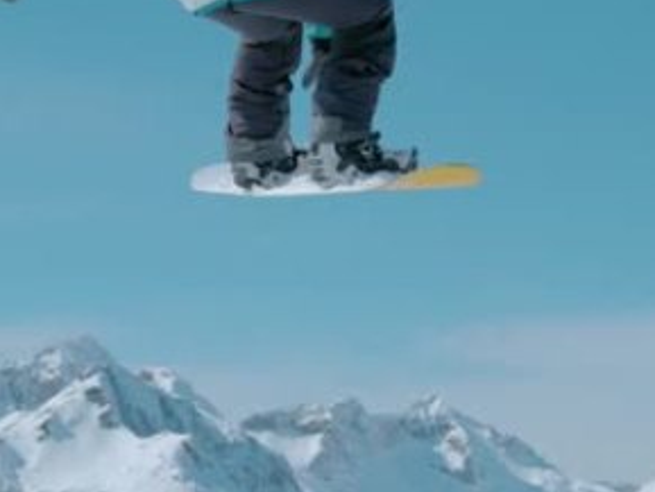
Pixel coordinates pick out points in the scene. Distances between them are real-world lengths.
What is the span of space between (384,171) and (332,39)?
31.2 inches

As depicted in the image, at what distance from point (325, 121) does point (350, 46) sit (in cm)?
45

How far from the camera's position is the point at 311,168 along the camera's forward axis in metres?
8.80

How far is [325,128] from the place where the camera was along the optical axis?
28.2 ft

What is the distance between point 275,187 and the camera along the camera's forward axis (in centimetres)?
897

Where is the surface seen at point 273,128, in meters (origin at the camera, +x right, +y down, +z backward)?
(-0.30, -0.65, -8.81)

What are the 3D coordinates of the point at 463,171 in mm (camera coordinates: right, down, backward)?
(731, -405, -8817)

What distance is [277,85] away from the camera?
28.5 ft

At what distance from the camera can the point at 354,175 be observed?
345 inches

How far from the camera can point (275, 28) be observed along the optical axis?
326 inches

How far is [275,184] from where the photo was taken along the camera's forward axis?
896 cm

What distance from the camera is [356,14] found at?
8.07m

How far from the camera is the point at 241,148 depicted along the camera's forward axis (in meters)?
8.85

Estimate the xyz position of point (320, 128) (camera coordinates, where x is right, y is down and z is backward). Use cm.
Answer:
(-4, -63, -862)
